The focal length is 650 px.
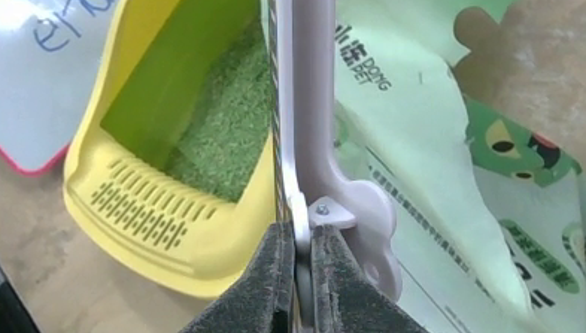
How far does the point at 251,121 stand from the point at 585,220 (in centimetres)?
33.4

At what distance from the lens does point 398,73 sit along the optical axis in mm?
343

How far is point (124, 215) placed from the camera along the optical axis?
0.52m

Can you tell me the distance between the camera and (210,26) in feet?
2.18

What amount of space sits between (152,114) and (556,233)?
1.425 ft

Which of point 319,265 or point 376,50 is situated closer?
point 319,265

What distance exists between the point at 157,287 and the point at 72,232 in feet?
0.49

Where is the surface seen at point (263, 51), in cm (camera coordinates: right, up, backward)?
(-2.9, 11.5, -65.0)

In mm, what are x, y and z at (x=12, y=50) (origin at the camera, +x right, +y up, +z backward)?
(-301, 125, -703)

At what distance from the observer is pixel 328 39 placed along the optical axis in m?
0.14

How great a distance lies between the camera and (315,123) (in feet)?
0.49

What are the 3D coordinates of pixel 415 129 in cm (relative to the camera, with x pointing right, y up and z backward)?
(5.7, 1.7, -30.2)

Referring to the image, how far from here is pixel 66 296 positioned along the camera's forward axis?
0.65 meters

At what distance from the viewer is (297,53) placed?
0.465 ft

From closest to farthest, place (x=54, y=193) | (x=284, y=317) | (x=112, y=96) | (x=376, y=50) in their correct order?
1. (x=284, y=317)
2. (x=376, y=50)
3. (x=112, y=96)
4. (x=54, y=193)

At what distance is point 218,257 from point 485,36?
0.29 meters

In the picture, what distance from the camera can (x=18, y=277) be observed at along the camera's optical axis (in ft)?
2.29

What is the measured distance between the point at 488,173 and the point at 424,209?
0.314 feet

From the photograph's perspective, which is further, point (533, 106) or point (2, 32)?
point (2, 32)

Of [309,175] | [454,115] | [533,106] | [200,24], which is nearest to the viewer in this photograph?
[309,175]

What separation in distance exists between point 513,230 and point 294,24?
232 mm

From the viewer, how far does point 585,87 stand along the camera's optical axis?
1.578 feet
